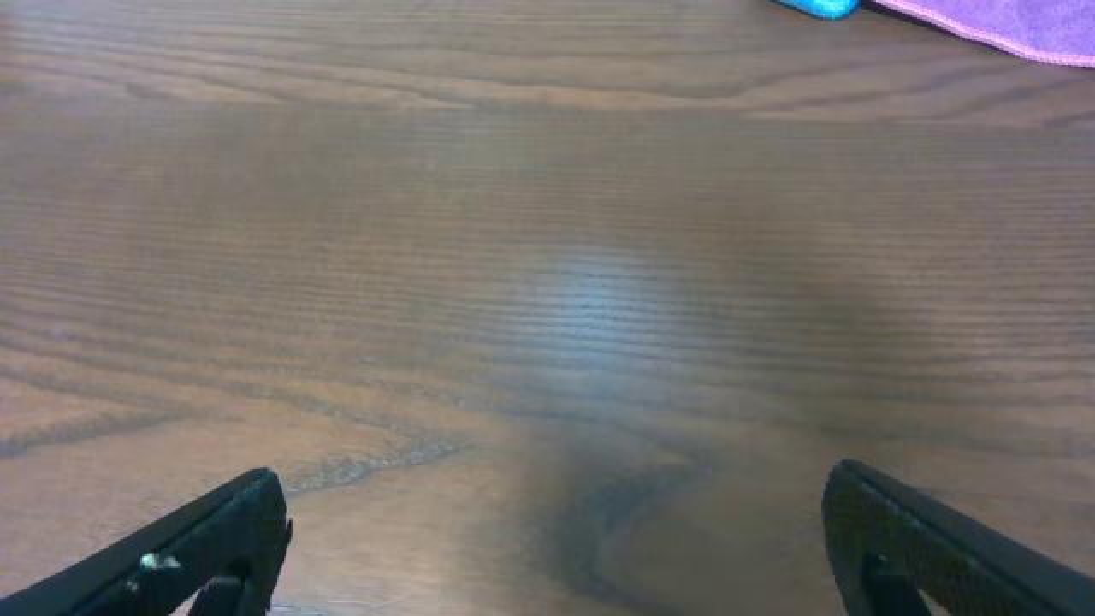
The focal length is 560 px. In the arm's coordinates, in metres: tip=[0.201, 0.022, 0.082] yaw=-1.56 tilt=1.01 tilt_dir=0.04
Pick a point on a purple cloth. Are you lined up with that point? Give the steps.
Purple cloth: at (1039, 28)
Going straight down, the gripper lands at: (558, 581)
Gap right in the picture: about 0.254 m
Gap up in the picture: about 0.259 m
Picture right, in the arm's axes = (cos(yaw), sin(yaw)) = (cos(-1.56), sin(-1.56)) = (0.011, -1.000)
Picture up, in the arm's axes = (-sin(yaw), cos(yaw)) = (1.000, 0.011)
Move = gap right * picture right + gap up * picture up = 0.254 * (0.011, -1.000) + 0.259 * (1.000, 0.011) = (0.262, -0.251) m
Target = tip + move = (0.201, 0.022) + (0.262, -0.251) = (0.463, -0.229) m
Length of the move = sqrt(0.262^2 + (-0.251)^2) = 0.363 m
Lined up (within 0.02 m)? 0.363 >= 0.02, so no
